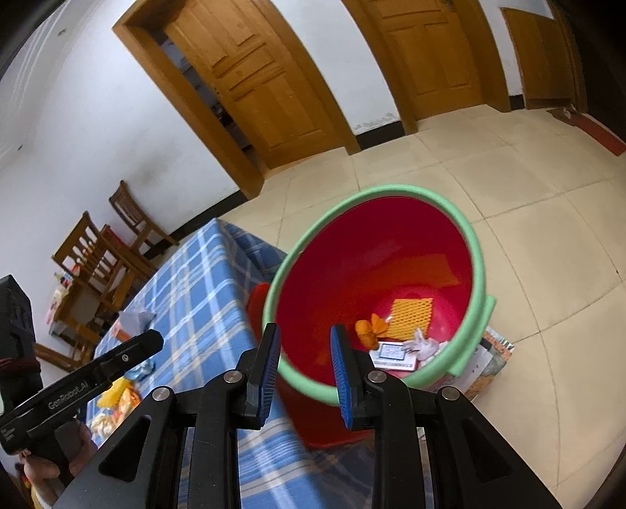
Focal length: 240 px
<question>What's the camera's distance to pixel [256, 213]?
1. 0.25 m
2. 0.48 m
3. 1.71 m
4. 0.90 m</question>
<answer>3.</answer>
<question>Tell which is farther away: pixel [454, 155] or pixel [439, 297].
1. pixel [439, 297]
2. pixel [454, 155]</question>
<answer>2.</answer>
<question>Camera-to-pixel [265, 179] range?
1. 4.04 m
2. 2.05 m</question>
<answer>2.</answer>
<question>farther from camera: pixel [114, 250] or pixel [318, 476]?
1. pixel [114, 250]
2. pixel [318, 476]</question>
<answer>1.</answer>
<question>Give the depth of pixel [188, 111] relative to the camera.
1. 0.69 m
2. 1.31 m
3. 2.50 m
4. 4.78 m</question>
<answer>2.</answer>
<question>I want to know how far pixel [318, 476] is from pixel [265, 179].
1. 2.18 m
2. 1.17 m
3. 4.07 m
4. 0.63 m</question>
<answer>1.</answer>
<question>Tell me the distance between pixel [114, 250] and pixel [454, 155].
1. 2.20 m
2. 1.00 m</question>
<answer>1.</answer>
